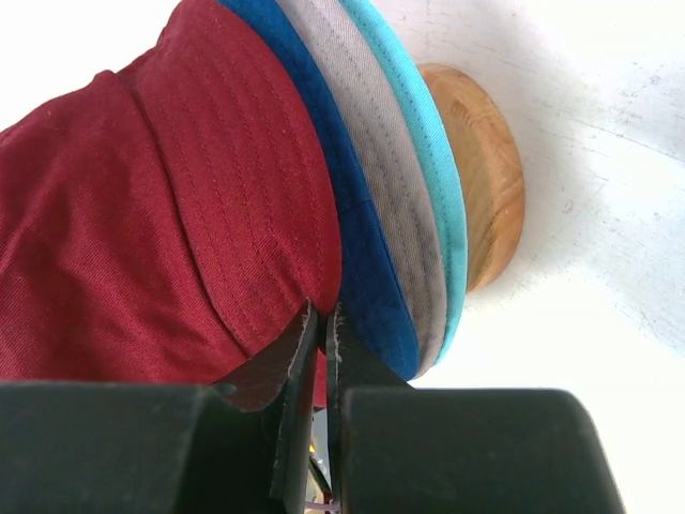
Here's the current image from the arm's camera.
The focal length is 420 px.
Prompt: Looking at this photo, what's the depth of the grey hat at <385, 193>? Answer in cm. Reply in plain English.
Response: The grey hat at <385, 193> lies at roughly 13.4 centimeters from the camera.

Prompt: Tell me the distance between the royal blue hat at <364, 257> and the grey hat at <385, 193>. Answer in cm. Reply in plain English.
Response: The royal blue hat at <364, 257> and the grey hat at <385, 193> are 2.2 centimeters apart.

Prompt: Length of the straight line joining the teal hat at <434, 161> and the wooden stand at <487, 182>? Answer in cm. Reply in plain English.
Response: Measured in 3D, the distance from the teal hat at <434, 161> to the wooden stand at <487, 182> is 9.7 centimeters.

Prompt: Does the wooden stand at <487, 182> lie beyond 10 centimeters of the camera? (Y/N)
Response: Y

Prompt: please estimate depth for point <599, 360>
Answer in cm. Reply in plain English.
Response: The estimated depth of point <599, 360> from the camera is 21.6 centimeters.

